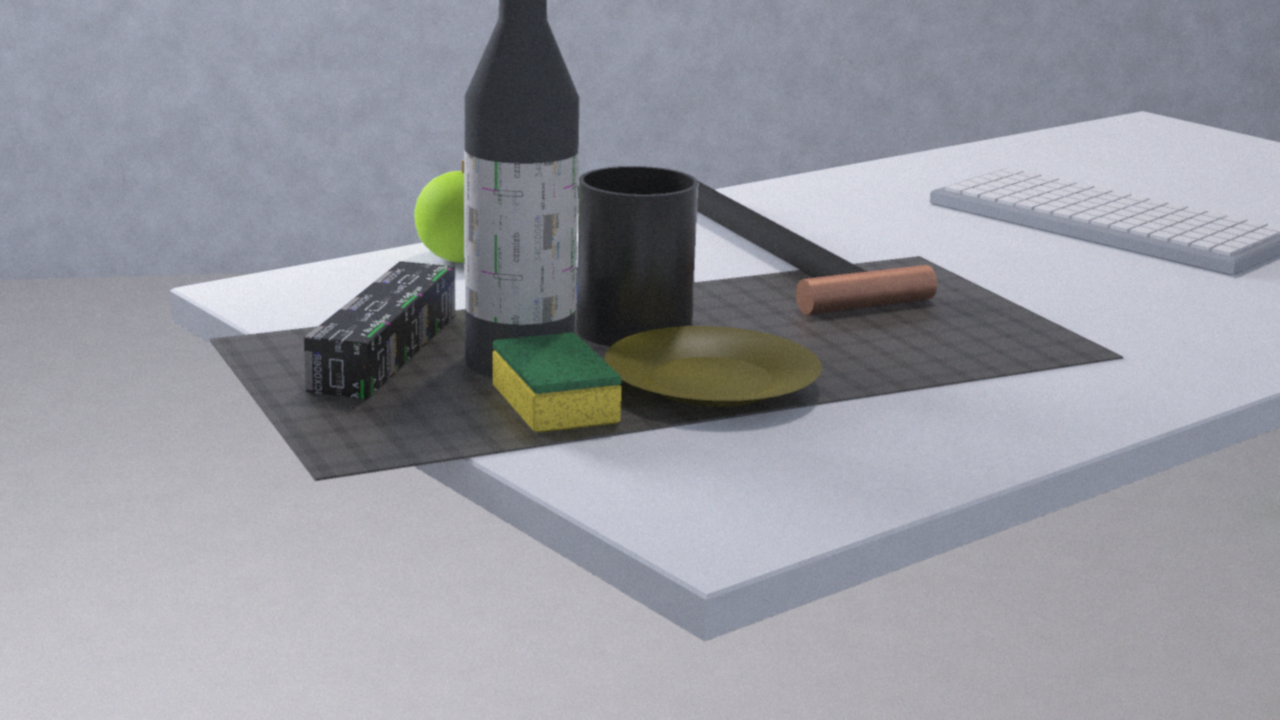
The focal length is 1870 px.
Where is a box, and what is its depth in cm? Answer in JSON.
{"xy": [379, 330], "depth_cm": 123.5}
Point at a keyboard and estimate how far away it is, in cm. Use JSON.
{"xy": [1115, 219], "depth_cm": 164.3}
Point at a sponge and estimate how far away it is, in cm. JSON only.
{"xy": [556, 382], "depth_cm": 117.3}
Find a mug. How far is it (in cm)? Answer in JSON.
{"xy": [635, 251], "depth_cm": 130.7}
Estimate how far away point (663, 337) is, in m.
1.318
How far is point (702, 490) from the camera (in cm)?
110.8
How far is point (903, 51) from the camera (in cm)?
430.3
